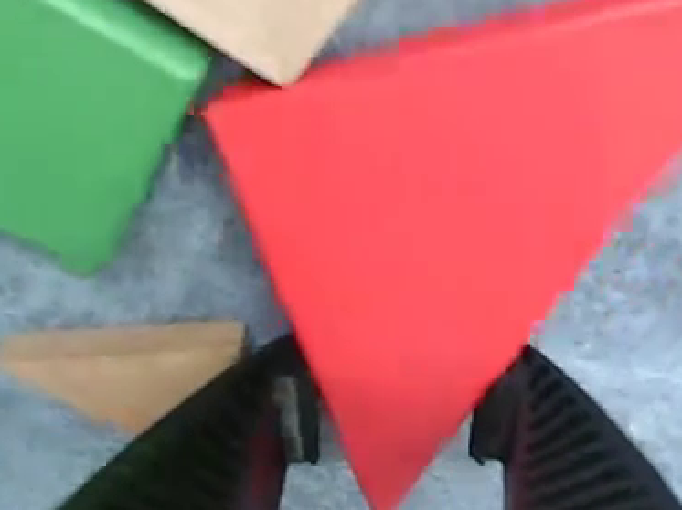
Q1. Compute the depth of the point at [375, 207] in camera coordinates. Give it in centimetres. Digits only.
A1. 9.9

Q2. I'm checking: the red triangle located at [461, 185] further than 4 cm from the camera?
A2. yes

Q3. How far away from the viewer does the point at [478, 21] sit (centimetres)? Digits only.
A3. 9.3

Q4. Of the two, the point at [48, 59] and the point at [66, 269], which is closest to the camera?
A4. point at [48, 59]

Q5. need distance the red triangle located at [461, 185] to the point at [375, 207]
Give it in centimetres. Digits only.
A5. 1.1

